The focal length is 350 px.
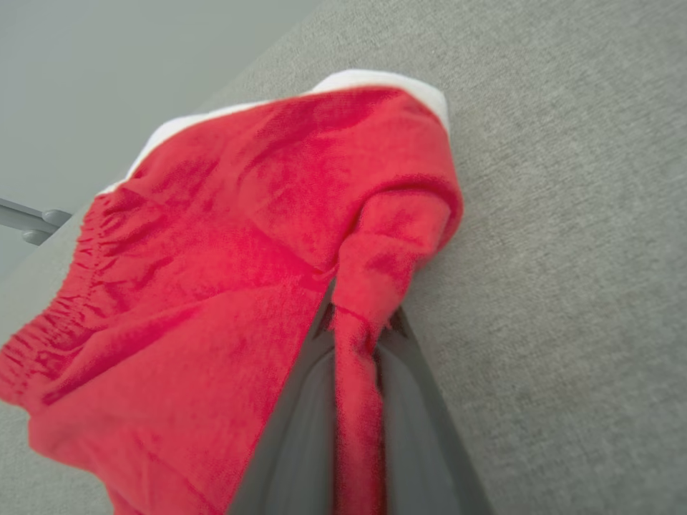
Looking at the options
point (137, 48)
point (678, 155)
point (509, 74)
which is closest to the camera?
point (678, 155)

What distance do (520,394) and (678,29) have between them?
4.53 inches

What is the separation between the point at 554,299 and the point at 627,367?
0.073 ft

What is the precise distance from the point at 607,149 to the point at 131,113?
61.1cm

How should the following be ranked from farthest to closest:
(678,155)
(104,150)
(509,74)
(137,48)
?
1. (104,150)
2. (137,48)
3. (509,74)
4. (678,155)

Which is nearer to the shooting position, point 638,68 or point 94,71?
point 638,68

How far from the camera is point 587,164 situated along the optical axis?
9.8 centimetres

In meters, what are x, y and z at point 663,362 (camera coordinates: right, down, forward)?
(0.076, 0.025, 0.081)

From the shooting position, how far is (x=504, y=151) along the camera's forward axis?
109 mm

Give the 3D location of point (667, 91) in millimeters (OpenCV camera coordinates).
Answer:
(90, -46, 94)

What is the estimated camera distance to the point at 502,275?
10.0cm

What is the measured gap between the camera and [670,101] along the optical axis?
9.3 centimetres

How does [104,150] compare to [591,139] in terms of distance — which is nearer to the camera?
[591,139]

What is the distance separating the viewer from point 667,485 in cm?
7.4

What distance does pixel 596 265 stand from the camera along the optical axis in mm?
91

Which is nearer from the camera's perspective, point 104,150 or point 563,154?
point 563,154

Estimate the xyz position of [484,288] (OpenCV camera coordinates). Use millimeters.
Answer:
(41, 9, 101)

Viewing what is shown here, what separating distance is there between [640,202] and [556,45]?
0.191 feet

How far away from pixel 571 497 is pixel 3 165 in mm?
796

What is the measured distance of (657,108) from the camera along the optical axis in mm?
94

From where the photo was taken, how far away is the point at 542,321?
0.093 metres

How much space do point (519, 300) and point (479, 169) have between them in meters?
0.042

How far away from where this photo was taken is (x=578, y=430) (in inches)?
3.31
